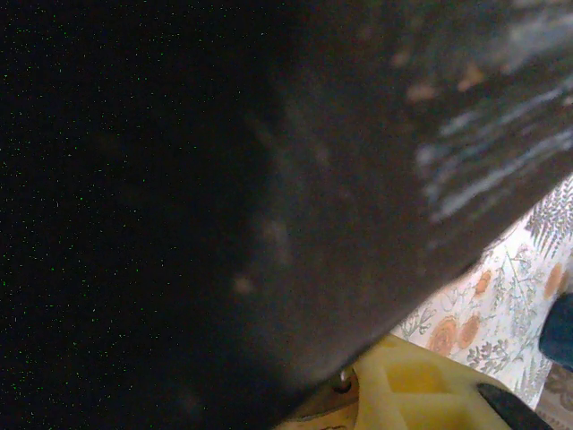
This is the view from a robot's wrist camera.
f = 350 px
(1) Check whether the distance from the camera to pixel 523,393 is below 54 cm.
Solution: yep
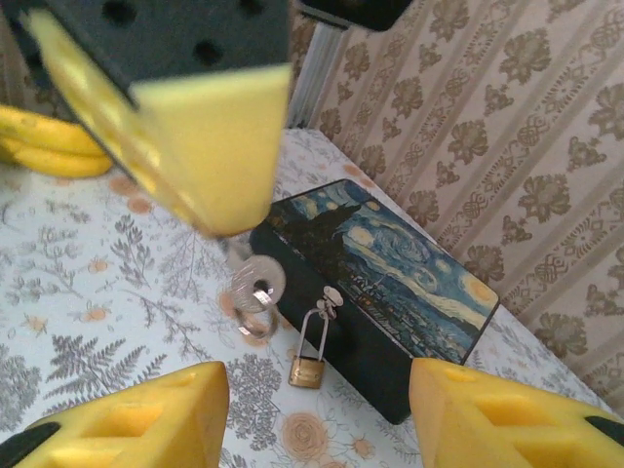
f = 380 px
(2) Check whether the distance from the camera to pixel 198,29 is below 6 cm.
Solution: nope
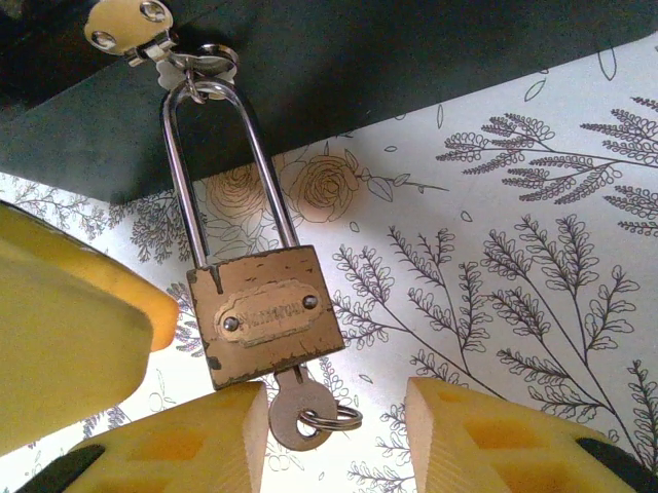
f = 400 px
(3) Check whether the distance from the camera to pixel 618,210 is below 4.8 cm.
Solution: nope
